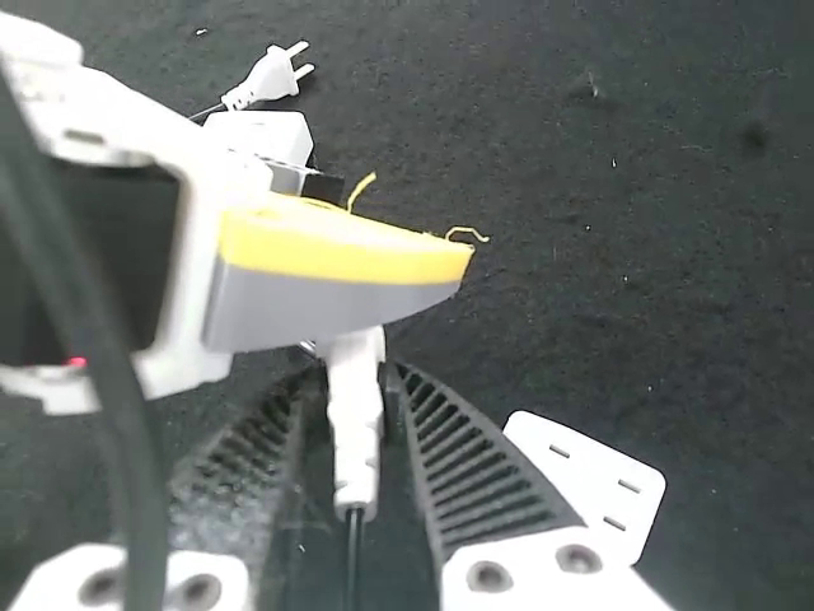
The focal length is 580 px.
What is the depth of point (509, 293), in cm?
23.3
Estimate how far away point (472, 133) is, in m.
0.28
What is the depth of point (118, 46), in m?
0.34
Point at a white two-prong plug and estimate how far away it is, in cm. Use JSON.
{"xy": [356, 414], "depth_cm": 11.6}
